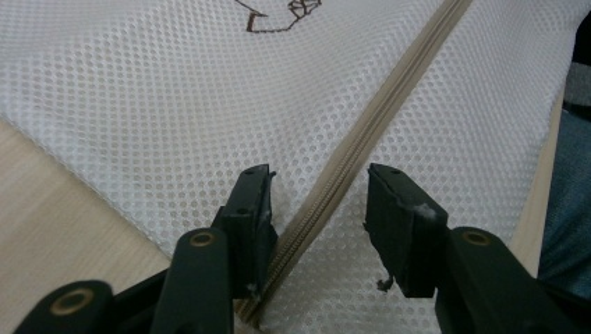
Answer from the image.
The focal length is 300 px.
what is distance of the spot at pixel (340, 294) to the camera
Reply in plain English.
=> Somewhere near 3.9 inches.
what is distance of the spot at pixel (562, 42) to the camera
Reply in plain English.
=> Somewhere near 7.4 inches.
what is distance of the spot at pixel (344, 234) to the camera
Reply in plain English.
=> Somewhere near 4.1 inches.
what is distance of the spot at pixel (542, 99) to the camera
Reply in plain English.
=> Somewhere near 6.8 inches.
